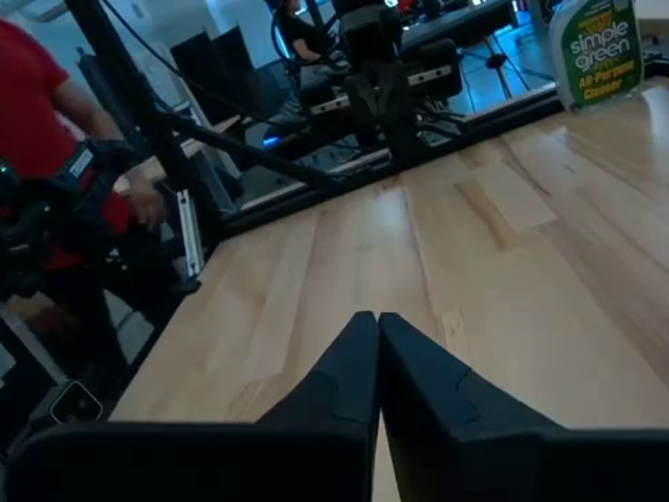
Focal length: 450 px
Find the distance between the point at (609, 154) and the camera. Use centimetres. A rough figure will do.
50 centimetres

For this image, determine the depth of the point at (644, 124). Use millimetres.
529 millimetres

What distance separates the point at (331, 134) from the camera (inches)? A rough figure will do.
24 inches

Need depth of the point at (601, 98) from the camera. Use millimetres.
618 millimetres

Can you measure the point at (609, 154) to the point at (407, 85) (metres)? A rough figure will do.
0.24 metres

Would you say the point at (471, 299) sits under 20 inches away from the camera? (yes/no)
yes

